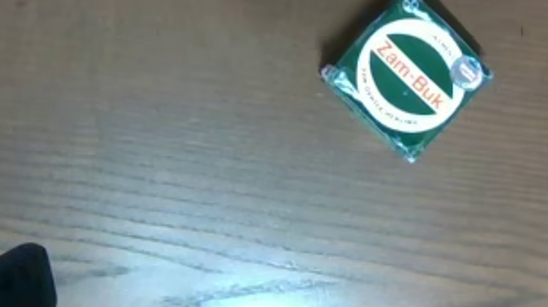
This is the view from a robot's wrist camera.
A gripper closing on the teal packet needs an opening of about 63 mm.
